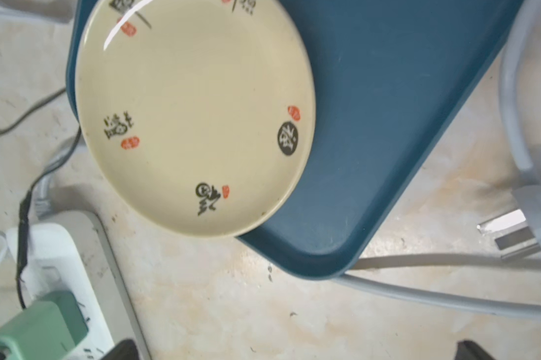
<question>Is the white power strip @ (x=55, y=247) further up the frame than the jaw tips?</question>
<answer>yes</answer>
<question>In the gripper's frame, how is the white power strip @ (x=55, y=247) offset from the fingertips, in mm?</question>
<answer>187 mm to the left / 86 mm down / 131 mm forward</answer>
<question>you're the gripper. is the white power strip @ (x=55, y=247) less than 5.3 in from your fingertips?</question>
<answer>no</answer>
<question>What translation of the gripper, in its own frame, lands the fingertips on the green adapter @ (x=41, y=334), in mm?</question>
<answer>186 mm to the left / 127 mm down / 93 mm forward</answer>
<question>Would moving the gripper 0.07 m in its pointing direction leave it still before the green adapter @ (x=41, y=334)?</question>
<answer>yes</answer>
